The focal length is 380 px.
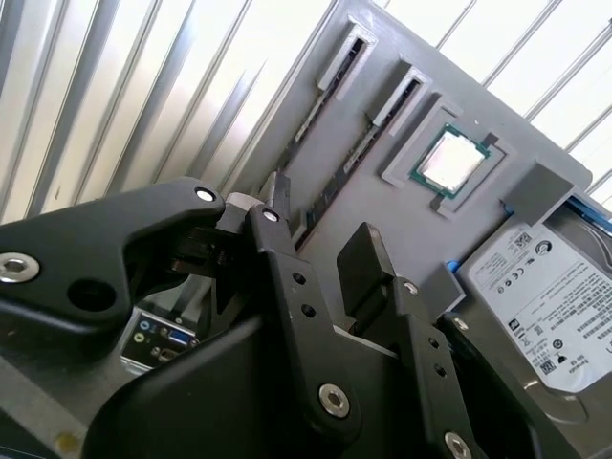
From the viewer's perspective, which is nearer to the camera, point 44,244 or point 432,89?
point 44,244

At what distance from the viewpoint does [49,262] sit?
62 millimetres

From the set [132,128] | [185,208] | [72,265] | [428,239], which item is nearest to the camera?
[72,265]

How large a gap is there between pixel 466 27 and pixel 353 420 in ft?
0.732

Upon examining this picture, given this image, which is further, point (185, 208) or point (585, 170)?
point (585, 170)

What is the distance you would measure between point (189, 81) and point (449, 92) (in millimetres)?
152

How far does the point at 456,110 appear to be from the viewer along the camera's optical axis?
0.216 m

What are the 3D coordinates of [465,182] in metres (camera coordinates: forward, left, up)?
(0.239, -0.101, 0.030)

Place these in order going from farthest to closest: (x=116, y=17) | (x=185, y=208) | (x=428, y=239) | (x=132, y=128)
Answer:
(x=428, y=239)
(x=132, y=128)
(x=116, y=17)
(x=185, y=208)

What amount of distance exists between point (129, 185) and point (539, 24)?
266 mm

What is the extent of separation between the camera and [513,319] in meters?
0.222

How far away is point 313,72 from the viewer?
21.4cm

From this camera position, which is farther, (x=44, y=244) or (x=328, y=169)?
(x=328, y=169)

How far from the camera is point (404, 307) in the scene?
11.0 centimetres

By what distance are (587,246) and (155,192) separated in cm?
22.1

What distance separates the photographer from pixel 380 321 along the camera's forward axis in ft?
0.375

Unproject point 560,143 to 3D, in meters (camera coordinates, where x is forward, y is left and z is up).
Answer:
(0.245, -0.167, 0.056)

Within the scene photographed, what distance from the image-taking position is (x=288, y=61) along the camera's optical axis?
0.704 ft

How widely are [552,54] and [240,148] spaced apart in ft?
0.635

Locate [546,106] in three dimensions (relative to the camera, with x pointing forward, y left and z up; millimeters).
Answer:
(234, -151, 76)

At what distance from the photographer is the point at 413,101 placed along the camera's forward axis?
0.199m

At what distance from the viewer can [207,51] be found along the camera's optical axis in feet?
0.692
